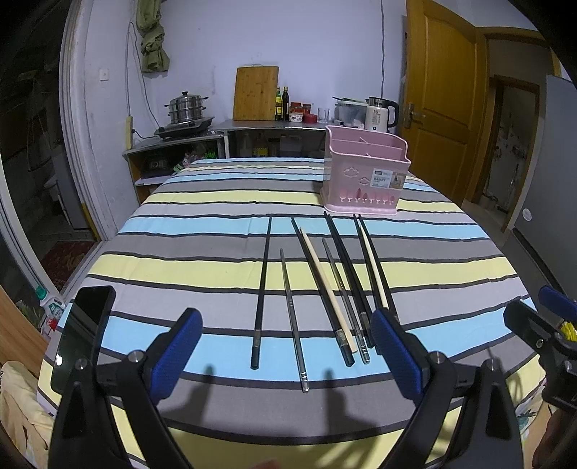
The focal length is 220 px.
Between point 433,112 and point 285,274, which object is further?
point 433,112

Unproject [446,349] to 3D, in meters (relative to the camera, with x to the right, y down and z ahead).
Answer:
(0.172, 0.108, 0.171)

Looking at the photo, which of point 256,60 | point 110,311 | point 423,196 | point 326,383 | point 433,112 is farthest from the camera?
point 256,60

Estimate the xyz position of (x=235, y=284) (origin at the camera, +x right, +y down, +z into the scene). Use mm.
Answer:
(-57, 42, 246)

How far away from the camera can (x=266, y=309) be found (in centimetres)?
22.1

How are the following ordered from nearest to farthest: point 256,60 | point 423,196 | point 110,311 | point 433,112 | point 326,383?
point 326,383 < point 110,311 < point 423,196 < point 433,112 < point 256,60

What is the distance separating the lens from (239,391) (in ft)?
0.50

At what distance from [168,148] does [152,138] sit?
0.598 ft

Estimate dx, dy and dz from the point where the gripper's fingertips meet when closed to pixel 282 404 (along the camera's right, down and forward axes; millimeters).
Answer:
(-2, 92, 16)

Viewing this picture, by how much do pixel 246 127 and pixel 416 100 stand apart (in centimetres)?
113.1

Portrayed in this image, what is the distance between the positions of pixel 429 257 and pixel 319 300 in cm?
19.1

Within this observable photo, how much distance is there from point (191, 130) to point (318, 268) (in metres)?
1.26

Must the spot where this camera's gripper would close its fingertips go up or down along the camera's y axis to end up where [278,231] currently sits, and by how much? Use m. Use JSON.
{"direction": "up", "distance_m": 0.059}

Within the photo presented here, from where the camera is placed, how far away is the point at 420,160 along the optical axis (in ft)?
4.25

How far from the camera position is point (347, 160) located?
1.058ft

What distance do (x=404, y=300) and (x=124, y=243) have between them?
1.359ft

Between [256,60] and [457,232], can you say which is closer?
[457,232]

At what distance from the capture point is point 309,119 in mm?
1355

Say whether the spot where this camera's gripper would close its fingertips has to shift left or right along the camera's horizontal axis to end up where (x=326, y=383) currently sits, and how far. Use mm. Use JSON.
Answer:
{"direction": "right", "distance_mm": 35}

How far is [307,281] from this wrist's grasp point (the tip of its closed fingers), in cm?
12.2

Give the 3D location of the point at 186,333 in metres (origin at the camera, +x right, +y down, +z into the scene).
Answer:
(-0.045, 0.039, 0.088)

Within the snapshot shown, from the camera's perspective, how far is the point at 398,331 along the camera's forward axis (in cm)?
8.3

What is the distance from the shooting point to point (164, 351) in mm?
69

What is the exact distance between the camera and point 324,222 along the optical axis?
344mm

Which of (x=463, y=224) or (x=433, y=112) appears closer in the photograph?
(x=463, y=224)

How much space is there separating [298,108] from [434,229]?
4.673ft

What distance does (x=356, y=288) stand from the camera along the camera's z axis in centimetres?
24.1
